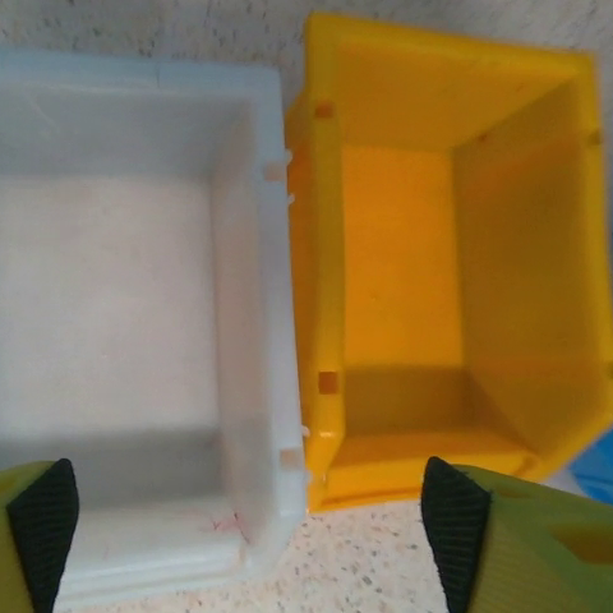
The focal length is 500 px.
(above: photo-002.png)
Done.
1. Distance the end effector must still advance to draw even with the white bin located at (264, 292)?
About 0.072 m.
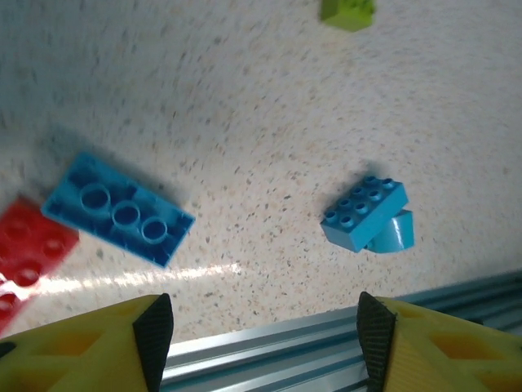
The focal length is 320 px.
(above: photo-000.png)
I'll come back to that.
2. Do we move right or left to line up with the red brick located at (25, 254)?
Left.
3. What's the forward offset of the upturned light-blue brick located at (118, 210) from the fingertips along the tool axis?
About 0.066 m.
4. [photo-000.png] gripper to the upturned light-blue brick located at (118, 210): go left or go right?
Left.
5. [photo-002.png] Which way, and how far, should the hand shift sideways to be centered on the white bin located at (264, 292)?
Right by 0.004 m.
